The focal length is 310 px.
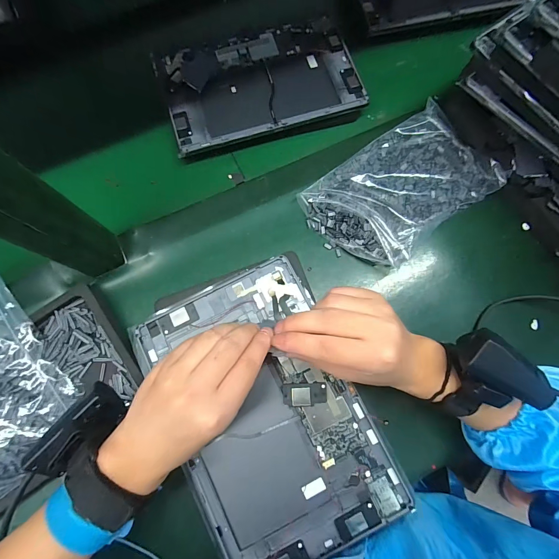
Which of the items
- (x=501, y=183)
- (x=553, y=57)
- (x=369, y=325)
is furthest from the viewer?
(x=501, y=183)

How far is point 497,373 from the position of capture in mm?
231

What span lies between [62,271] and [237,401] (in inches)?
11.07

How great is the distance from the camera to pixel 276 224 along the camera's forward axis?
0.383 metres

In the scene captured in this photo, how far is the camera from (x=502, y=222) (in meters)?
0.383

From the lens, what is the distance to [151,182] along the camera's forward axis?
15.59 inches

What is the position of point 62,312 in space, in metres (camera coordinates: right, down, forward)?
(-0.239, 0.037, 0.340)

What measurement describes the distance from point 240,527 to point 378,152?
16.83 inches

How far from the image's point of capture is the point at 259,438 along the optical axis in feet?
0.953

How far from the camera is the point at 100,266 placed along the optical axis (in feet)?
1.112

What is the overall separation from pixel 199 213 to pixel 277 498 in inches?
12.47

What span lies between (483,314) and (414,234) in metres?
0.126

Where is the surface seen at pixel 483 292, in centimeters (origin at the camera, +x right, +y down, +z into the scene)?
(24.6, 1.6, 37.2)

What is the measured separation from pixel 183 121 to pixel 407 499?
47.6cm

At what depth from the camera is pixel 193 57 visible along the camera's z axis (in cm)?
41.8

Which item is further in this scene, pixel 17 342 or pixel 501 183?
pixel 501 183

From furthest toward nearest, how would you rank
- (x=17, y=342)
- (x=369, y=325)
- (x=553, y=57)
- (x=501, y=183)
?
(x=501, y=183) > (x=17, y=342) > (x=553, y=57) > (x=369, y=325)

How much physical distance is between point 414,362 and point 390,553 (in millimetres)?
152

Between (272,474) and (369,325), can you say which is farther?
(272,474)

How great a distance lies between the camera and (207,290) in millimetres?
311

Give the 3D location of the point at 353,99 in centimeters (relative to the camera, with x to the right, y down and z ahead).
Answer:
(9.7, -23.6, 40.7)

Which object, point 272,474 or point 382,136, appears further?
point 382,136

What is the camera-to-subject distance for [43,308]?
1.115ft
